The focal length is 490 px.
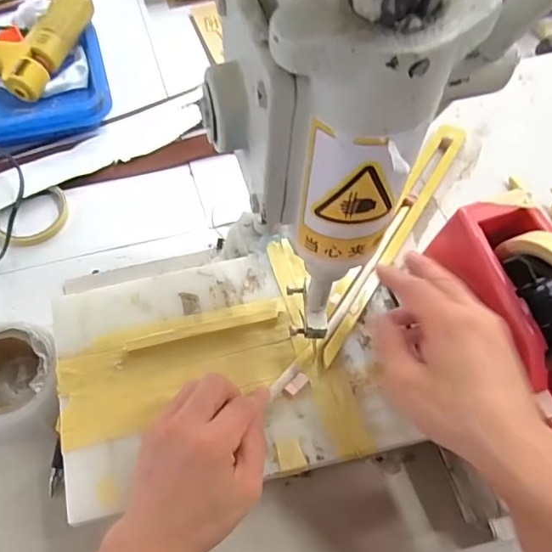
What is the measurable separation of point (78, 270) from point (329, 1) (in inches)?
15.91

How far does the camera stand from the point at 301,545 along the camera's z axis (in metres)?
0.38

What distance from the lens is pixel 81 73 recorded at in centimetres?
63.4

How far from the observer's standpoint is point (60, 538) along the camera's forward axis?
1.216 ft

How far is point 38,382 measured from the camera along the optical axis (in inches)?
15.65

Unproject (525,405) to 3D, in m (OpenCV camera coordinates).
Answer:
(0.147, 0.079, 0.303)

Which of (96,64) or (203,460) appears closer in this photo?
(203,460)

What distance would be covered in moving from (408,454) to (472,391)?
0.17 meters

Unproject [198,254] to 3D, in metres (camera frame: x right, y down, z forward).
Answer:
(-0.086, -0.022, 0.535)

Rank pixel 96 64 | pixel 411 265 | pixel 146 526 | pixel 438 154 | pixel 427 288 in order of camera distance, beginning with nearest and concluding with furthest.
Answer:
pixel 146 526 < pixel 427 288 < pixel 411 265 < pixel 438 154 < pixel 96 64

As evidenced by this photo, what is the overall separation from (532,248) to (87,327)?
13.56 inches

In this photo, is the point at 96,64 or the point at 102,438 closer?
the point at 102,438

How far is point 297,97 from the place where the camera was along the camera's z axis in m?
0.22

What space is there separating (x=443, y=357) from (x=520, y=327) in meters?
0.08

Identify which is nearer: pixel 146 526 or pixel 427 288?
pixel 146 526

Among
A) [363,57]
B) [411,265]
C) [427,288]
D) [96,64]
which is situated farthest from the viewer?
[96,64]

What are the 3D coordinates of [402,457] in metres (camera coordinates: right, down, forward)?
(0.110, 0.161, 0.432)

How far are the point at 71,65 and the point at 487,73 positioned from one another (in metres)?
0.54

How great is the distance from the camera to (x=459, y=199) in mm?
524

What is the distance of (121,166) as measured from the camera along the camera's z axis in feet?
1.94

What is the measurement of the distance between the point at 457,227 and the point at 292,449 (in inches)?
8.16

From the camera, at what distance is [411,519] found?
1.319ft

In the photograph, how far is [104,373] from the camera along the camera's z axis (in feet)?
1.28
